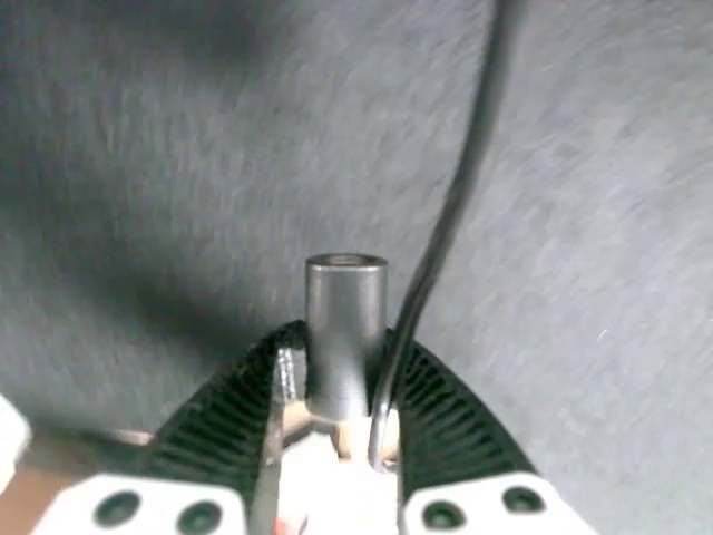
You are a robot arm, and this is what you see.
Depth reading at the grey metal sleeve at x=345, y=329?
(1) 232 millimeters
(2) 109 millimeters
(3) 51 millimeters
Answer: (2) 109 millimeters
Which is at less depth: the surface at x=242, y=163 or the surface at x=74, y=361?
(1) the surface at x=242, y=163
(2) the surface at x=74, y=361
Answer: (1) the surface at x=242, y=163
The surface at x=349, y=172 further away than the surface at x=218, y=516?
(1) Yes
(2) No
Answer: (1) Yes
Of the two, the surface at x=485, y=214 and the surface at x=135, y=428, which one is farther back?
(1) the surface at x=135, y=428
(2) the surface at x=485, y=214
Answer: (1) the surface at x=135, y=428
So how far is the grey metal sleeve at x=345, y=329 from the surface at x=74, y=361?
(1) 192 millimeters
(2) 103 millimeters
Answer: (1) 192 millimeters
Taking depth into account, what's the distance between the surface at x=242, y=163 and the surface at x=485, y=214?
(1) 57 millimeters
(2) 93 millimeters
Answer: (2) 93 millimeters
